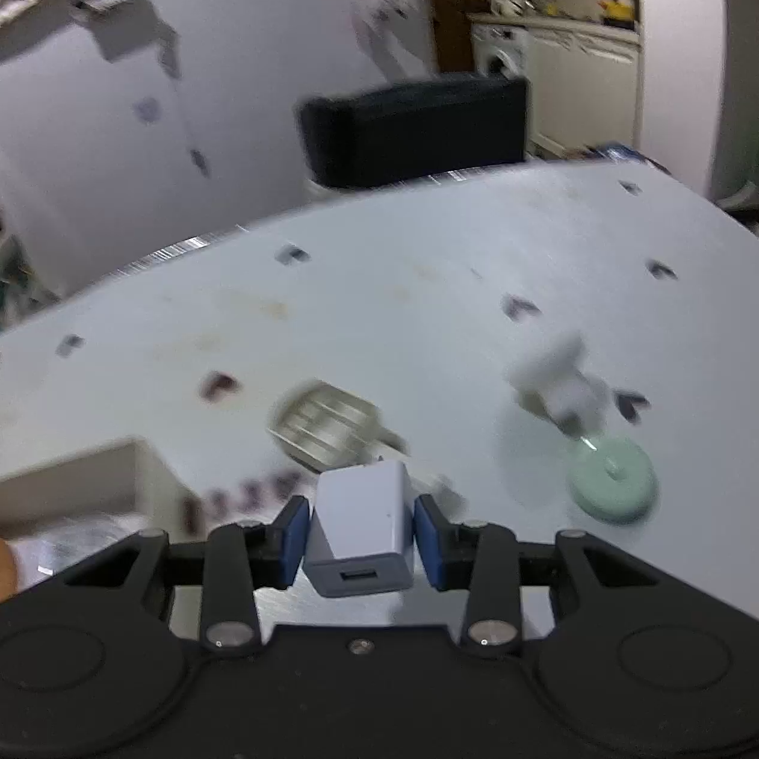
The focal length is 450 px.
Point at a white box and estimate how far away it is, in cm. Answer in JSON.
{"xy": [360, 551], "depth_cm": 11.5}
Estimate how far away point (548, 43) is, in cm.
161.8
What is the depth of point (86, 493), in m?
0.24
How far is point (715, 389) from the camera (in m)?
0.24
